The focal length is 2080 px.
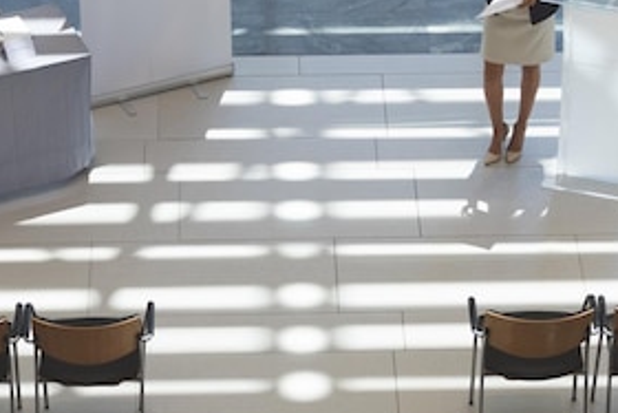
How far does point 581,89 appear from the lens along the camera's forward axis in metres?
10.8

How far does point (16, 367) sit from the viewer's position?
30.4ft

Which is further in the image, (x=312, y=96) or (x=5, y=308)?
(x=312, y=96)

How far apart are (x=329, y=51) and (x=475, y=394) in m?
3.63

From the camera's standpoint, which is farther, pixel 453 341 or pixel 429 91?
pixel 429 91

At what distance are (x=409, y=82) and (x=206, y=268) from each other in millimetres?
2335

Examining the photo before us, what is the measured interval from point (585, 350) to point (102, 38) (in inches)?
148

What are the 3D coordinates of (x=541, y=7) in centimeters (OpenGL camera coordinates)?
(120, 103, -1074)

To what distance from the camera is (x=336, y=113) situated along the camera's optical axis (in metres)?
11.8

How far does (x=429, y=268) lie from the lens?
10364 millimetres

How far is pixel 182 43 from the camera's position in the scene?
11946mm

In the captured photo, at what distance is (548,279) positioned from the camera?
406 inches

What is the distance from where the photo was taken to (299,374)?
378 inches

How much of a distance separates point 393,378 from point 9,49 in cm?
281

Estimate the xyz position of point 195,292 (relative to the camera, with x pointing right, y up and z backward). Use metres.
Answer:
(-0.56, -0.42, -10.18)

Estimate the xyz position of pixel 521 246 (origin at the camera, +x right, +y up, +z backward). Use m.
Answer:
(1.08, -0.20, -10.58)

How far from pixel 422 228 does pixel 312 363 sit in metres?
1.32

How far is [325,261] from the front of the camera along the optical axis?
34.2 feet

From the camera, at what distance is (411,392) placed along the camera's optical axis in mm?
9458

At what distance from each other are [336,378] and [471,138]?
2457 millimetres

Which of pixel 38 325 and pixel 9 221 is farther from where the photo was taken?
pixel 9 221
